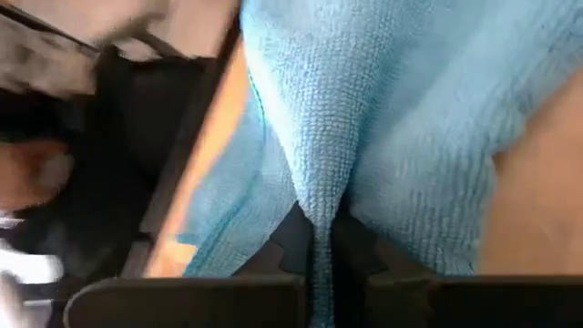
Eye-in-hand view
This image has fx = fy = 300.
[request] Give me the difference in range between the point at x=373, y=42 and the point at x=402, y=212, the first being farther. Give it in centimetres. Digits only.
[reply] 2.3
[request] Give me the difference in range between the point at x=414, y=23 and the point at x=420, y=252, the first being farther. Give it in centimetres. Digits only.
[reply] 2.7
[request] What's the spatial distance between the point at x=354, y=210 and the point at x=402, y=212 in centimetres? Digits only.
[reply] 1.3
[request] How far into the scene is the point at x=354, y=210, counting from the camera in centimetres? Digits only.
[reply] 8.5
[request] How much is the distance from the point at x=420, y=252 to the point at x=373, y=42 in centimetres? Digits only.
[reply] 7.0
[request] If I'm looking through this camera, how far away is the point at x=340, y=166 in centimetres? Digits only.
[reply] 8.8
